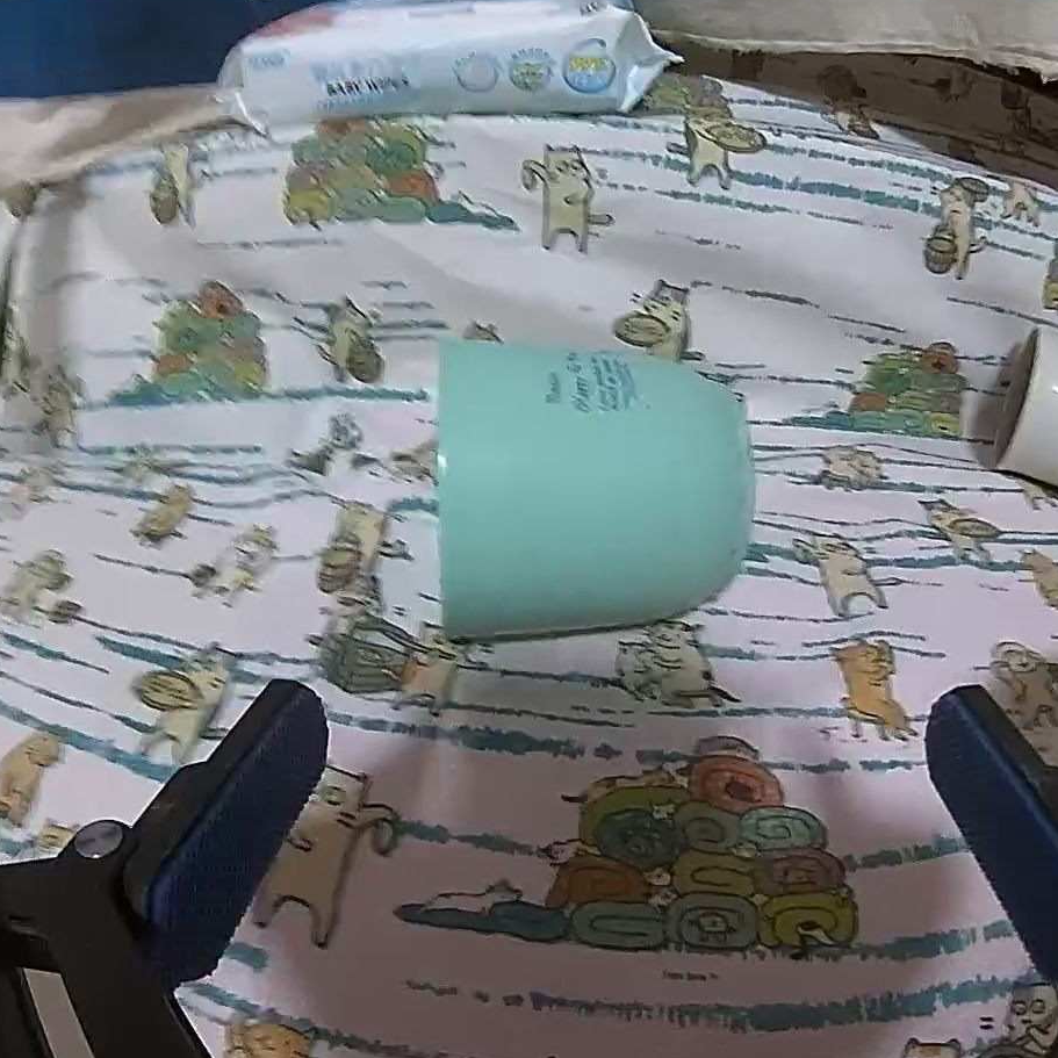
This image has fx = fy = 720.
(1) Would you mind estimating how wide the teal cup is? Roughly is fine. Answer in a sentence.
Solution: It measures about 9 centimeters.
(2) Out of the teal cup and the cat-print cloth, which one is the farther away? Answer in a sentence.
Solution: The teal cup lies farther out.
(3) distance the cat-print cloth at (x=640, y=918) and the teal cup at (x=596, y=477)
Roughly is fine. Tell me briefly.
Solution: ~11 centimeters
